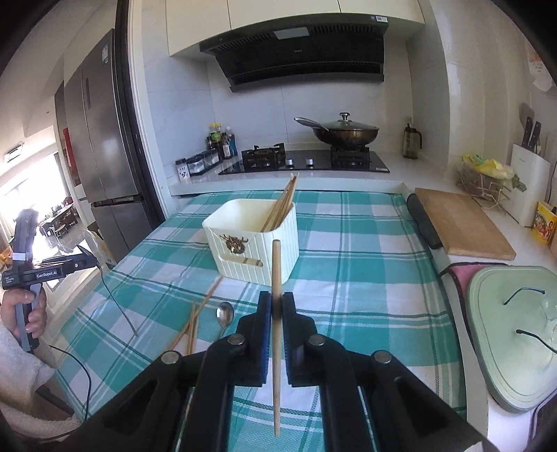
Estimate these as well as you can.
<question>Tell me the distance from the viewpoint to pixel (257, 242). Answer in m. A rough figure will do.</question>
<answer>0.35 m</answer>
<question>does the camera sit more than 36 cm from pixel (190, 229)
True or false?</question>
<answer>true</answer>
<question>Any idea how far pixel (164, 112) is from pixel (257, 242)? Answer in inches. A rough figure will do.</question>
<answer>37 in</answer>
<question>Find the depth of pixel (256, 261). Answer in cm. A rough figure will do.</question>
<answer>38 cm</answer>
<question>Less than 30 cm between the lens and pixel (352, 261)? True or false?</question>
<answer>false</answer>
